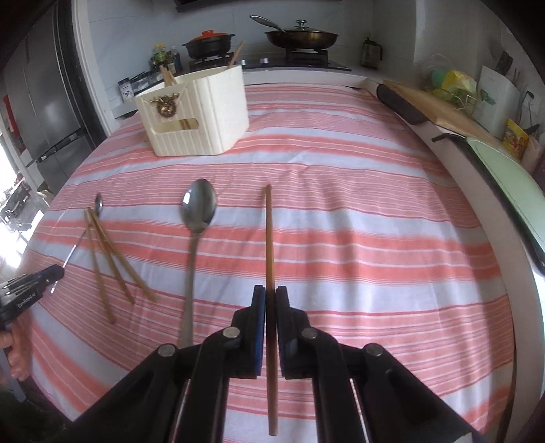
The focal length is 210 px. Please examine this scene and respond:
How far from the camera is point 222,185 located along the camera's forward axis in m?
0.252

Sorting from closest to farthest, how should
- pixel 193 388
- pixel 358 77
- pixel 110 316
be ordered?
1. pixel 193 388
2. pixel 110 316
3. pixel 358 77

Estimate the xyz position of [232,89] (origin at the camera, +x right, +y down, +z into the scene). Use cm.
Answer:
(-5.5, -21.9, 25.4)

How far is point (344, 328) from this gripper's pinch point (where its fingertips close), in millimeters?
67

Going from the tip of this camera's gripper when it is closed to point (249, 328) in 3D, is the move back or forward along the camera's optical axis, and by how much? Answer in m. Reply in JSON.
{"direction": "back", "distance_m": 0.046}

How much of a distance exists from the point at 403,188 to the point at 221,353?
275 mm

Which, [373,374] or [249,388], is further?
[249,388]

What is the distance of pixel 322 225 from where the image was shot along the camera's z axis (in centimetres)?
20.4

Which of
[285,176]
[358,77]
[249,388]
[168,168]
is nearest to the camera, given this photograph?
[249,388]

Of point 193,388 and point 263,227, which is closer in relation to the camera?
point 193,388

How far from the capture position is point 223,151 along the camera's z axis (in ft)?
0.976

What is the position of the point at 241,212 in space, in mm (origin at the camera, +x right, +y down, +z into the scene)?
(-30, -25, 223)

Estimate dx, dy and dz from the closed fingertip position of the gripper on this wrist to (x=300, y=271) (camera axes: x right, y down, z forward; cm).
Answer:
(2.6, -0.6, 4.7)

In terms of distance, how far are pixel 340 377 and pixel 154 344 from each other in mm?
155

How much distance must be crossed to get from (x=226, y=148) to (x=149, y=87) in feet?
2.833

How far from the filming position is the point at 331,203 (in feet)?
0.721

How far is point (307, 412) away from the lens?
103 millimetres

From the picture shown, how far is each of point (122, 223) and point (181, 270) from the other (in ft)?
0.433

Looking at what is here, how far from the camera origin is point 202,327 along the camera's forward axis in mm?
151

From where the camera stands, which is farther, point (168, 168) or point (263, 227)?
point (168, 168)

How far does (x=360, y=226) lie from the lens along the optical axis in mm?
197

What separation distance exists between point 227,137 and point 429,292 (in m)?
0.326

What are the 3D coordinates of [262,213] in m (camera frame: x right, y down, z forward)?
(-0.007, -0.023, 0.220)

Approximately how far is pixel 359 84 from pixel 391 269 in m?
0.688

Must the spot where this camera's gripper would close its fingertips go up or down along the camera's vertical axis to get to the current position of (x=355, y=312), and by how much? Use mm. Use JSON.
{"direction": "down", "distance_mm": 24}

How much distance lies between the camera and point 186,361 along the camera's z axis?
0.065 meters

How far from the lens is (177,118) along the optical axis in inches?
9.90
